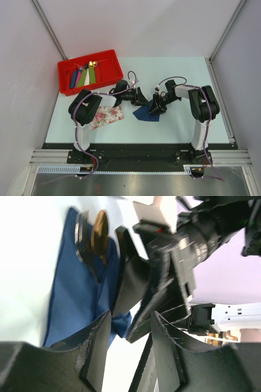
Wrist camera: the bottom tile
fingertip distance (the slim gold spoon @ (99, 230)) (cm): 11
